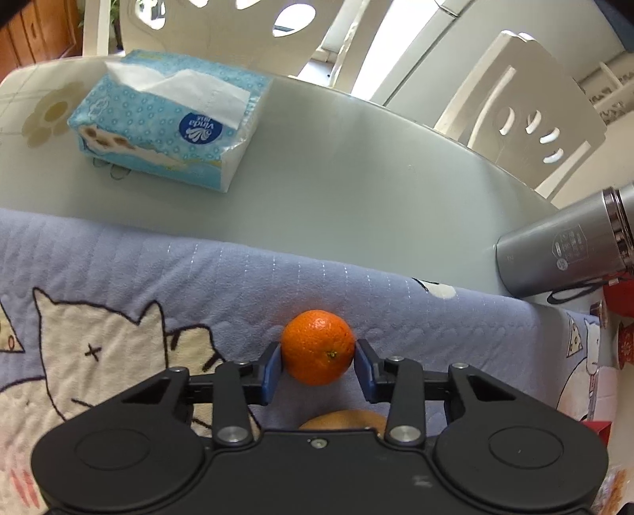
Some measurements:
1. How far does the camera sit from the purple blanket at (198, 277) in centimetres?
15.5
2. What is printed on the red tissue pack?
The tissue pack is blue, and it says Vinda.
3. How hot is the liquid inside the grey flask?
I can't tell from the photo.
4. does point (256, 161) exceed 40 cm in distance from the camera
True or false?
false
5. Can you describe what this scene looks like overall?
A black gripper is closed around or just behind a small orange fruit above a quilted cloth with cartoon animals on it. Beyond the cloth is a pale tabletop with a pack of tissues and a grey metallic flask. Light-coloured chairs with cut-out backs stand around the far side of the table.
